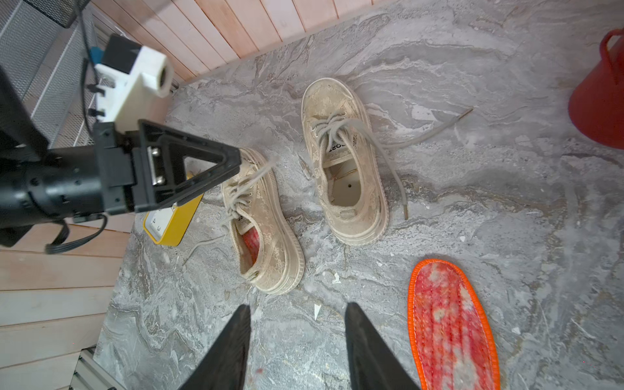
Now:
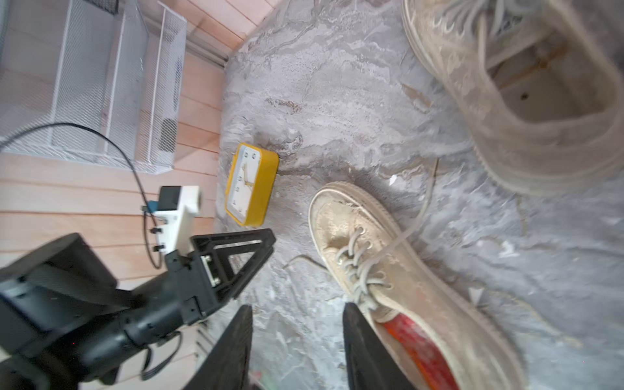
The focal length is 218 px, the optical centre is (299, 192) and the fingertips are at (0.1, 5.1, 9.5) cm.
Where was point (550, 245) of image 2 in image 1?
[355, 277]
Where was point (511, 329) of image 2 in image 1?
[331, 332]
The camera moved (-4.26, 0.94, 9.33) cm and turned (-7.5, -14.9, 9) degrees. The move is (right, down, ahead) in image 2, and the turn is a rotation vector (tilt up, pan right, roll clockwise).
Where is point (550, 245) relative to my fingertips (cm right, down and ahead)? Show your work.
Same point in image 1: (355, 277)
Lens distortion: small
Corrected for the turn = (355, 277) rotated by (7.5, 14.9, -9) degrees = (429, 238)
Parallax in x = 429 - 550 = -121 px
Pixels from centre = 429 - 299 = 130 px
Depth = (focal length * move right - pixels from centre * move ahead) / parallax = (218 * (-4.26) - 130 * 9.33) / (-121) = (-928.68 - 1212.9) / (-121) = -2141.58 / (-121) = 17.7 cm
Right of the camera ~ 20.5 cm
Down from the camera ~ 4.1 cm
Offset = (right, down, depth) - fingertips = (20.5, 4.1, 17.7) - (0.1, 5.1, 9.5) = (20.4, -1.0, 8.2) cm
Between the fingers? no
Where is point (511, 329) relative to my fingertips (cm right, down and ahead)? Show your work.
Same point in image 1: (331, 332)
Lens distortion: small
Corrected for the turn = (331, 332) rotated by (7.5, 14.9, -9) degrees = (408, 293)
Parallax in x = 408 - 511 = -103 px
Pixels from centre = 408 - 299 = 109 px
Depth = (focal length * move right - pixels from centre * move ahead) / parallax = (218 * (-4.26) - 109 * 9.33) / (-103) = (-928.68 - 1016.97) / (-103) = -1945.65 / (-103) = 18.9 cm
Right of the camera ~ 18.4 cm
Down from the camera ~ 11.1 cm
Offset = (right, down, depth) - fingertips = (18.4, 11.1, 18.9) - (0.1, 5.1, 9.5) = (18.3, 6.0, 9.4) cm
Between the fingers? no
